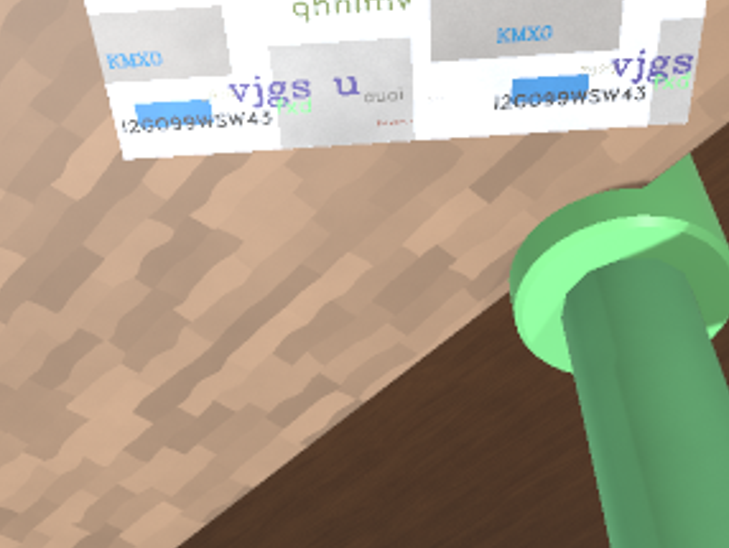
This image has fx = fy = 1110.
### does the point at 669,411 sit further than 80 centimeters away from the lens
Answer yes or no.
no

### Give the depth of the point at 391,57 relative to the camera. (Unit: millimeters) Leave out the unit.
388

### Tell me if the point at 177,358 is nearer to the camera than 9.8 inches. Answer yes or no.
no

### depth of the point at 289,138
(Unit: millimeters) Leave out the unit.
411

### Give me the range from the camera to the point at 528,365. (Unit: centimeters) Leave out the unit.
154.9

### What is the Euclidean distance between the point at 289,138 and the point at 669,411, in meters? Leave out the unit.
0.165

